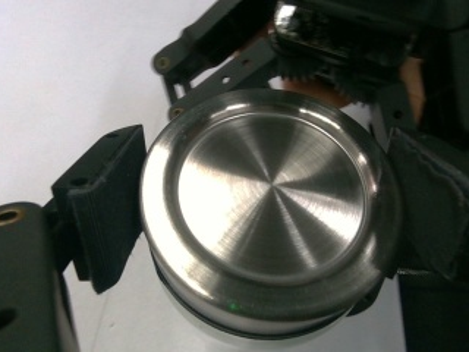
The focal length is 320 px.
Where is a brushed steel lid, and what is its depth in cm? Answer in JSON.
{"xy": [270, 198], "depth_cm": 8.4}
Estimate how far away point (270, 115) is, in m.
0.095
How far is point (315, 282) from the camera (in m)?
0.074
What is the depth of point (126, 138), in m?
0.092
